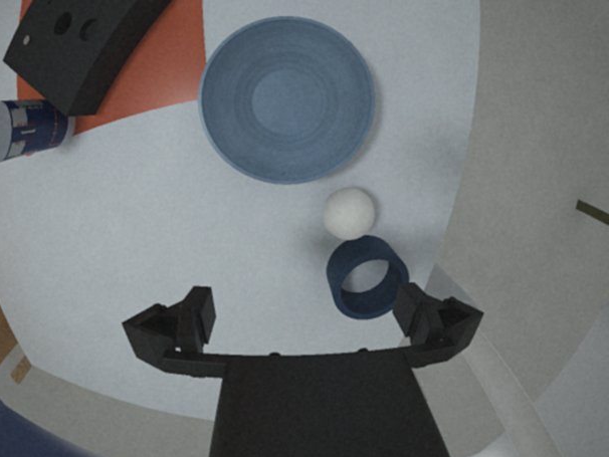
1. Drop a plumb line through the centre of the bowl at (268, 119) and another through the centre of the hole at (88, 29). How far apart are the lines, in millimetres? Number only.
226
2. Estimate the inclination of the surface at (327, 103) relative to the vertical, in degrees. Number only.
54
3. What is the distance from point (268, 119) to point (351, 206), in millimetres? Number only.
124
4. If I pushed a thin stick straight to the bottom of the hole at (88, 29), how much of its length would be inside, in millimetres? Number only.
10
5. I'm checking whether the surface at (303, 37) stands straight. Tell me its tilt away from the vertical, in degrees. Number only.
45
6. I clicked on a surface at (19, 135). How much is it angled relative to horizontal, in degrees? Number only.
90
